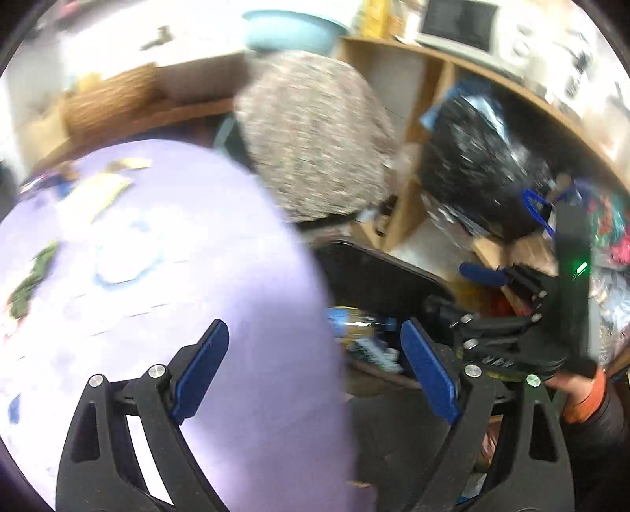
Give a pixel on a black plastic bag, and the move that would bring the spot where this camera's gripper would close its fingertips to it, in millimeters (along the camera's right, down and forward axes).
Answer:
[472, 165], offset (339, -229, 284)

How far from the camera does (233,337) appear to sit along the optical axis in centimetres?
14.5

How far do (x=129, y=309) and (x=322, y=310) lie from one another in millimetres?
149

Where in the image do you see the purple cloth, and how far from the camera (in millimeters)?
[157, 275], 164 millimeters

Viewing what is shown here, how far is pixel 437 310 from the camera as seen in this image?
7.35 inches

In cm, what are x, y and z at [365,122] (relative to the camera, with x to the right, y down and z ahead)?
(16.3, -42.8, 68.4)

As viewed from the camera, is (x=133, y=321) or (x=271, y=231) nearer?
(x=133, y=321)

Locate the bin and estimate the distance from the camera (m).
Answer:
(377,267), 0.430 m

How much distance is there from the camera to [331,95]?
1.812 ft

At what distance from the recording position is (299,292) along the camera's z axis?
17.3 cm

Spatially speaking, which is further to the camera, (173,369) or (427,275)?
(427,275)

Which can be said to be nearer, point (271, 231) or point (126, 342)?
point (126, 342)

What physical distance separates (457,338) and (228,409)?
164mm

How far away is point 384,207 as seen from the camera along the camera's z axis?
0.962 meters

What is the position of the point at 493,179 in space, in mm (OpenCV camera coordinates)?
(387, -164, 398)

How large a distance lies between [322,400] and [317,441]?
0.087 feet

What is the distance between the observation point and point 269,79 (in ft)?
1.603

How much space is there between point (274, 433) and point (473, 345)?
141 millimetres

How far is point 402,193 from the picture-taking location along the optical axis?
76.7cm

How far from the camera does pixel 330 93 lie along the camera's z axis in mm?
547
